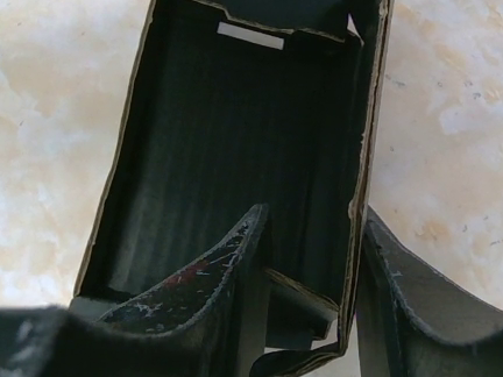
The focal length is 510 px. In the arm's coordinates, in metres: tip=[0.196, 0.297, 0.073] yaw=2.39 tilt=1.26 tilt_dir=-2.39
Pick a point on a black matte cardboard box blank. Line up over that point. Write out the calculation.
Black matte cardboard box blank: at (248, 123)
Where the gripper would land: (291, 246)
Error right in the picture ≈ -0.019 m
Error up in the picture ≈ 0.047 m
Picture right, in the arm's axes = (cos(yaw), sin(yaw)) = (cos(2.39), sin(2.39)) = (-0.731, 0.683)
Picture up, in the arm's axes = (-sin(yaw), cos(yaw)) = (-0.683, -0.731)
Move = error right · picture right + error up · picture up = -0.019 · (-0.731, 0.683) + 0.047 · (-0.683, -0.731) = (-0.018, -0.047) m
New position = tip + move = (0.196, 0.297) + (-0.018, -0.047) = (0.178, 0.250) m
Distance to move = √((-0.018)² + (-0.047)²) = 0.050 m
Already lined up (within 0.02 m)? 0.050 ≥ 0.02, so no
